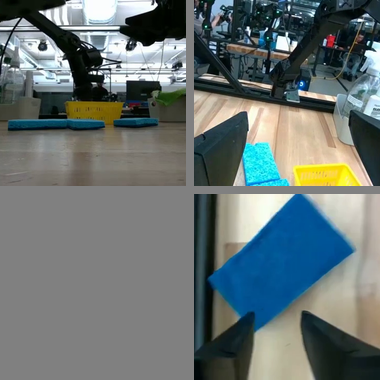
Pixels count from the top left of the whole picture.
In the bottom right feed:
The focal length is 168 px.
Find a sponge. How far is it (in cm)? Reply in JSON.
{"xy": [282, 260], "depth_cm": 12.1}
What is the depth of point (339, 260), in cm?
11.8
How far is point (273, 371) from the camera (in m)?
0.150
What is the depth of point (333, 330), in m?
0.077
